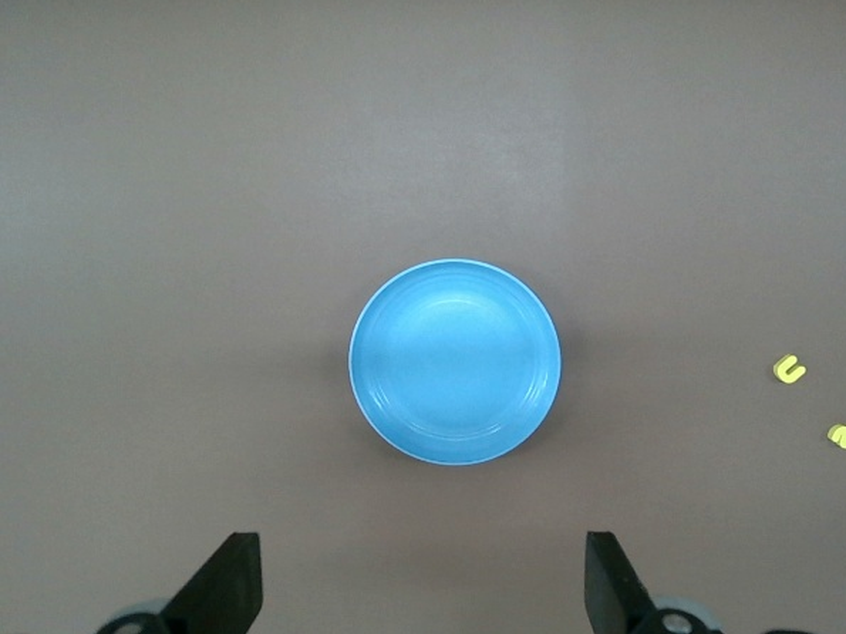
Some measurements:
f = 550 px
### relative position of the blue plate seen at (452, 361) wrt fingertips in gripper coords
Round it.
0 inches to the right; 0 inches up; 15 inches forward

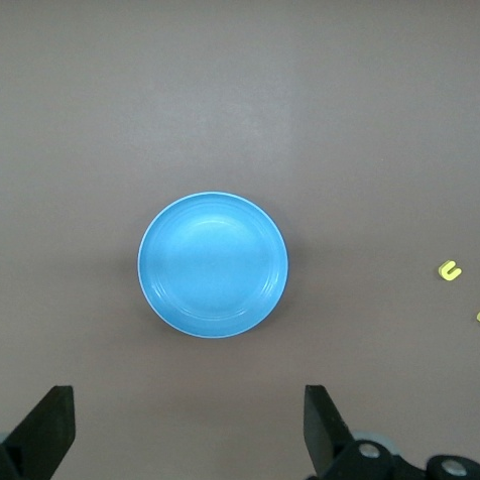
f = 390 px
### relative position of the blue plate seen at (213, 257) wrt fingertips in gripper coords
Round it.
0 inches to the right; 1 inch up; 15 inches forward

